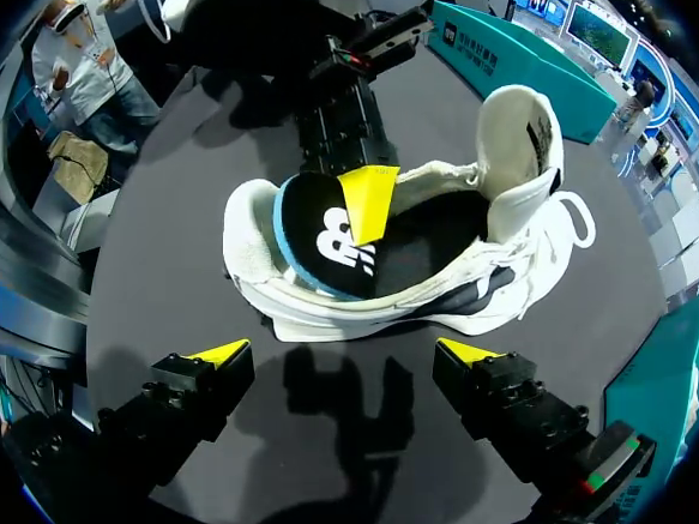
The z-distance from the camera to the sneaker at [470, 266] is 0.10 m.
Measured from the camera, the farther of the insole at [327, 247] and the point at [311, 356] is the point at [311, 356].
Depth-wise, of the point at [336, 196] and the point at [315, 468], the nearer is the point at [336, 196].
